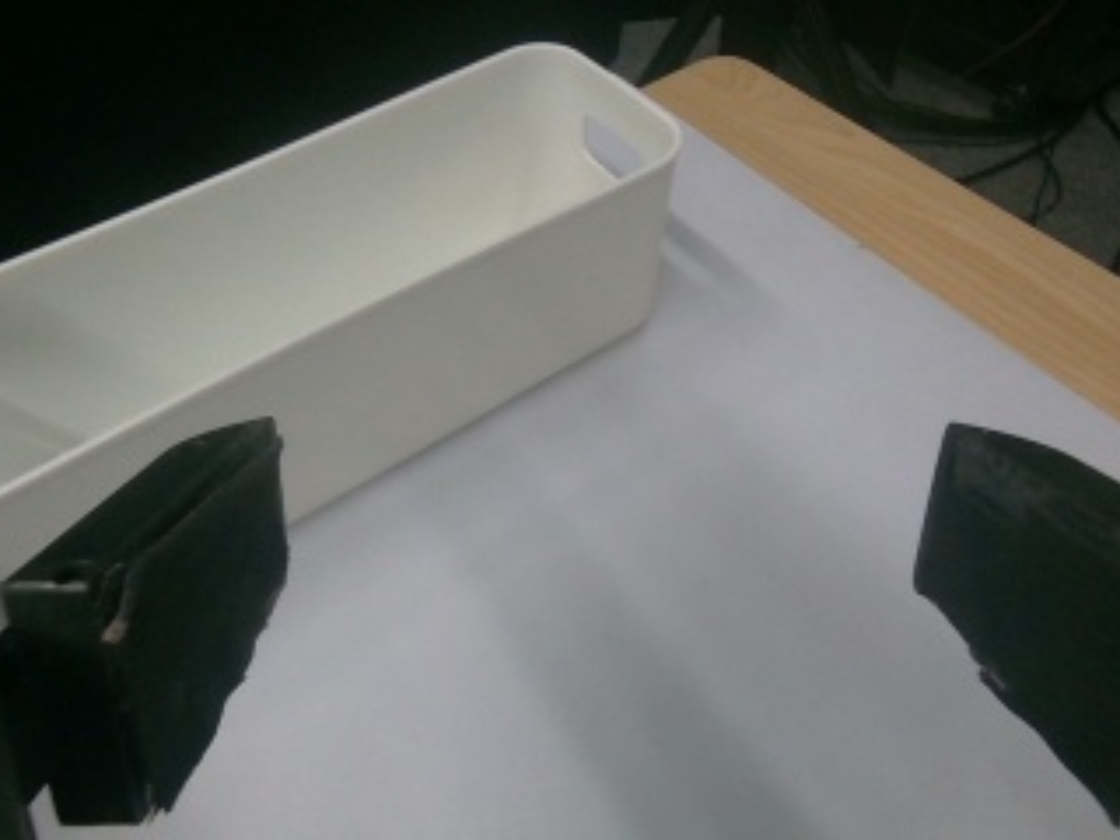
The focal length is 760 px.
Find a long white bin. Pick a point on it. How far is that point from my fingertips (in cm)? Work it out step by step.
Where the fingertips would meet: pixel (584, 463), depth ≈ 11.2 cm
Long white bin: pixel (327, 334), depth ≈ 23.3 cm
Forward = object depth - fingertip depth = 23.3 - 11.2 = 12.1 cm
Right of the fingertips ≈ -6.9 cm
Down from the fingertips ≈ -3.2 cm
Total distance = √(forward² + right² + down²) = √(12.1² + (-6.9)² + (-3.2)²) = 14.3 cm
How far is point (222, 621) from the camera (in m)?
0.073
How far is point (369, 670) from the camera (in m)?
0.265
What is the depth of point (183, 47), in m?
1.061
